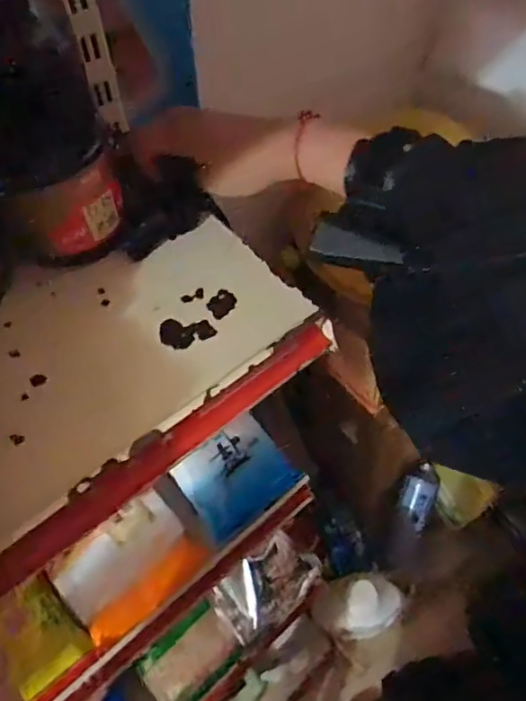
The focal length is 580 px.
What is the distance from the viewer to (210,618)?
2.826ft

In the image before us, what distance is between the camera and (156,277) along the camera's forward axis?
0.426 metres

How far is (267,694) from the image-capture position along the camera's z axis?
3.724 feet

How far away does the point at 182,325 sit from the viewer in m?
0.400

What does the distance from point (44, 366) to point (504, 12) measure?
70.2 cm

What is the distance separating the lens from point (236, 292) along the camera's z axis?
0.414 metres

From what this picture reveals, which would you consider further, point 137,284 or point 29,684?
point 29,684

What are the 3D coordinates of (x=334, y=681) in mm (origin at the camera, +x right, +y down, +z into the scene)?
(162, 731, 1321)

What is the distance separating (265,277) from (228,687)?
2.261 ft

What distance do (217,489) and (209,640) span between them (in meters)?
0.340

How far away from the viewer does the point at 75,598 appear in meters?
0.585

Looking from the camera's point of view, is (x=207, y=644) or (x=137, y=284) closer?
(x=137, y=284)

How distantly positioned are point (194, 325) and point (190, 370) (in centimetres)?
3.7

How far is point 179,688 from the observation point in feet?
2.729

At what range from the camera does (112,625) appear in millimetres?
581

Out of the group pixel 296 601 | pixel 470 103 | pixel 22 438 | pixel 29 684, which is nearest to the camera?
pixel 22 438

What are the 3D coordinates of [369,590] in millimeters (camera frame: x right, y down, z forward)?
(206, 460, 1135)

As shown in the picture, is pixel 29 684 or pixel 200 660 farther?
pixel 200 660

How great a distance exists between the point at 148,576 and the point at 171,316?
32.5 centimetres

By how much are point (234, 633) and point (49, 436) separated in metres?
0.622

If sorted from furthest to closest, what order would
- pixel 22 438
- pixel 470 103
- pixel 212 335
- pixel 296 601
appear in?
1. pixel 296 601
2. pixel 470 103
3. pixel 212 335
4. pixel 22 438

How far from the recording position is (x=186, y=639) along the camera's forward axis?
853mm

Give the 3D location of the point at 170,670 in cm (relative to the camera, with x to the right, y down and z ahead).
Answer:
(-12.5, 43.9, 83.7)
